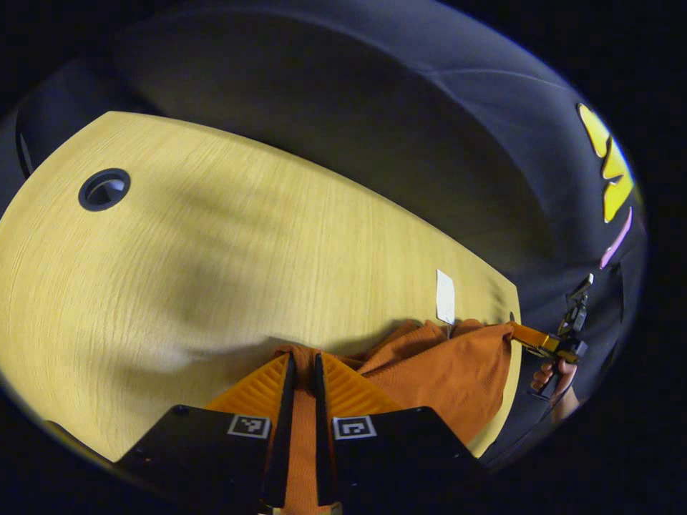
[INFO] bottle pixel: Not found.
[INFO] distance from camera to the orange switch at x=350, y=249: Not found.
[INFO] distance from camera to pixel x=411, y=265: 28.7 cm.
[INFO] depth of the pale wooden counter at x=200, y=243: 15.8 cm.
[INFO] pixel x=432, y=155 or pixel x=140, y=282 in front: Pixel x=140, y=282.
